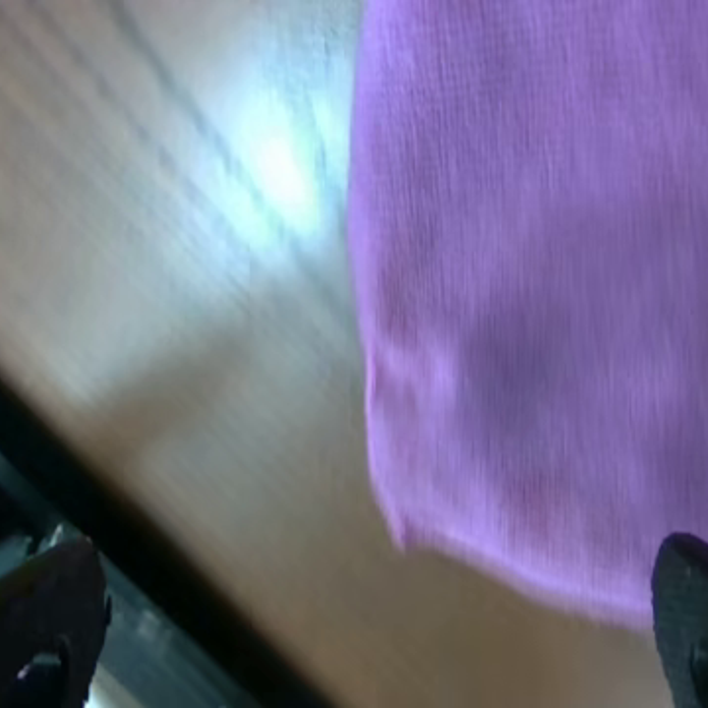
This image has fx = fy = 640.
left/right + up/down from the gripper axis to the cloth at pixel (x=679, y=183)
In inches, please. Roughly is fine. Answer in JSON. Count right and up as positive.
=> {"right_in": 2, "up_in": 2}
find the forward offset of the cloth at pixel (x=679, y=183) from the fingertips along the tool axis
In inches, please. Roughly is fine. Answer in JSON.
=> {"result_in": 2}
